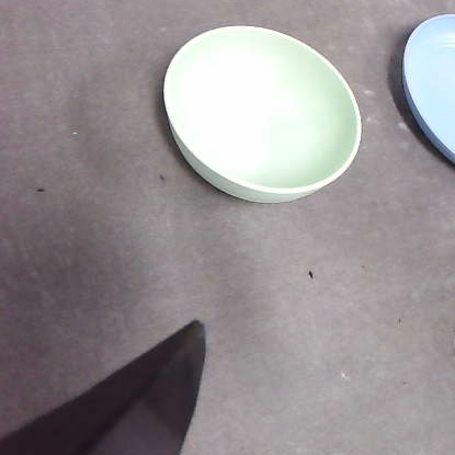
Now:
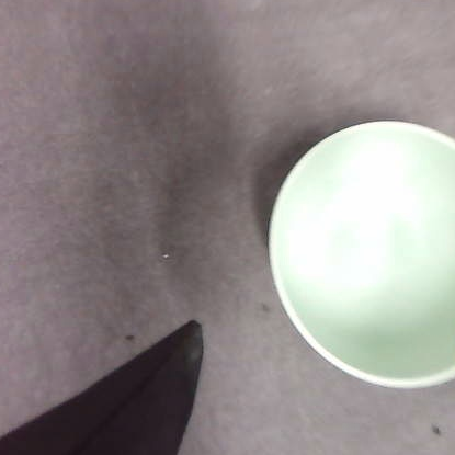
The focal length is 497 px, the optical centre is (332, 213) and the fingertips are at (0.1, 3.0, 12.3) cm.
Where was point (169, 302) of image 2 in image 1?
[77, 166]
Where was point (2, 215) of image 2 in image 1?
out of view
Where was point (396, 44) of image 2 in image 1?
[267, 11]
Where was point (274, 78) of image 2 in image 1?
[169, 22]
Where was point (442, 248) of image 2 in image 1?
[308, 137]
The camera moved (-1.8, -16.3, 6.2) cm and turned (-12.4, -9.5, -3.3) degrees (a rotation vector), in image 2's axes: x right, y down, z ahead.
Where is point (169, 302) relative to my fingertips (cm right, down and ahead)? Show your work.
In image 1: (77, 166)
Lens distortion: small
Corrected for the turn = (77, 166) rotated by (12.4, 9.5, 3.3) degrees = (171, 48)
Disparity in y = 48 - 302 = -254 px
Pixels from centre = 48 - 213 = -165 px
Depth = (focal length × move down - pixels from centre × move ahead) / disparity = (497 × (-16.3) - (-165) × 6.2) / (-254) = (-8101.1 - (-1023)) / (-254) = -7078.1 / (-254) = 27.9 cm
Right of the camera = (x - centre x) × depth / focal length = (169 - 332) × 27.9 / 497 = -9.2 cm
Down from the camera = (y - centre y) × depth / focal length = (302 - 213) × 27.9 / 497 = 5.0 cm
From the fingertips = (right, down, depth) - fingertips = (-9.2, 5.0, 27.9) - (0.1, 3.0, 12.3) = (-9.3, 2.0, 15.6) cm
If I closed now, would that point be between the fingertips? no
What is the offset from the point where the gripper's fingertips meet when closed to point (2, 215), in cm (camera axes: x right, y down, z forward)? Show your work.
In image 1: out of view, so can't triangulate
Depth ≈ 27.0 cm
Right of the camera = (x - centre x) × depth / focal length = (2 - 332) × 27.0 / 497 = -17.9 cm
Down from the camera = (y - centre y) × depth / focal length = (215 - 213) × 27.0 / 497 = 0.1 cm
From the fingertips = (right, down, depth) - fingertips = (-17.9, 0.1, 27.0) - (0.1, 3.0, 12.3) = (-18.0, -2.9, 14.7) cm
If I closed now, would that point be between the fingertips? no
